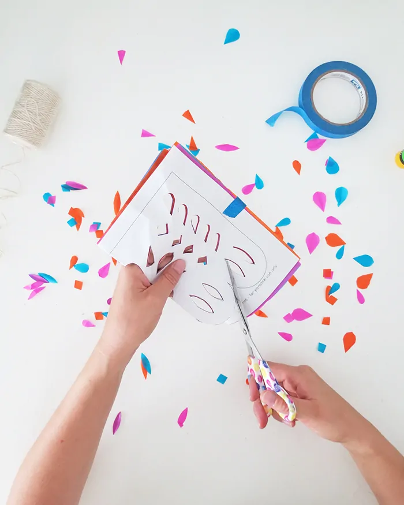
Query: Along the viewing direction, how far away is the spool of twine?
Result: about 32.3 inches
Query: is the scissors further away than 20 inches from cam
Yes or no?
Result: yes
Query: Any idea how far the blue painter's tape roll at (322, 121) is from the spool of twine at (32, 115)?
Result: about 15.1 inches
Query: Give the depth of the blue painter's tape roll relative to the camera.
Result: about 33.2 inches
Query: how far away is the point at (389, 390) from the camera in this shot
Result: about 32.7 inches
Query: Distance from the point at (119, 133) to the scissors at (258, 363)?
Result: about 14.2 inches
